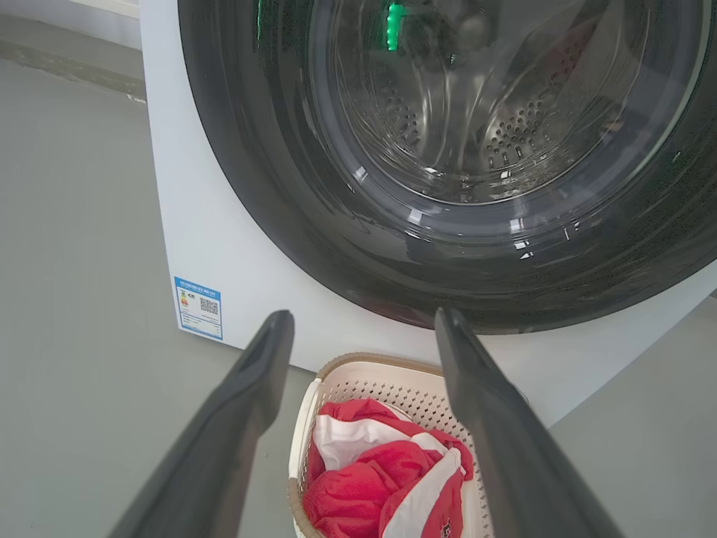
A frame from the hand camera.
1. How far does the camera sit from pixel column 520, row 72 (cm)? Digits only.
31.3
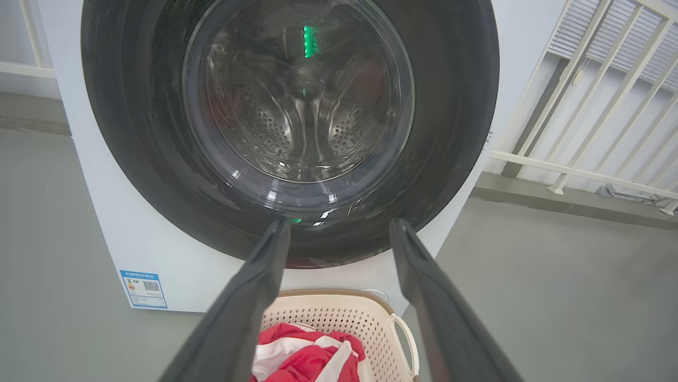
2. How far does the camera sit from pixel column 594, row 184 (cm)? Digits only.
153.1
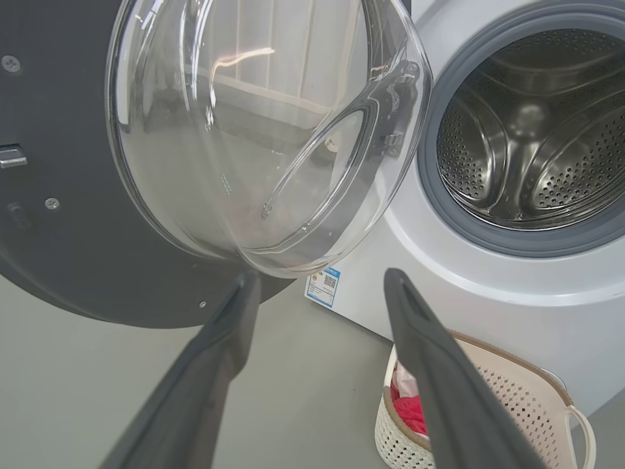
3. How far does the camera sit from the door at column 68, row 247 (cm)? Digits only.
21.0
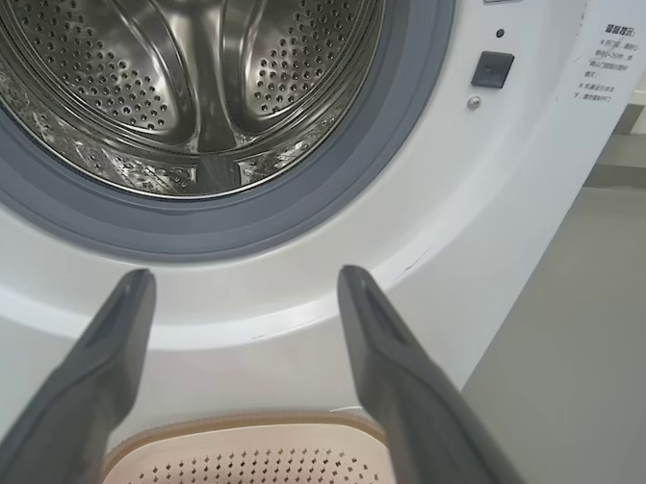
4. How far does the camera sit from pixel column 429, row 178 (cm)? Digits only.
36.5
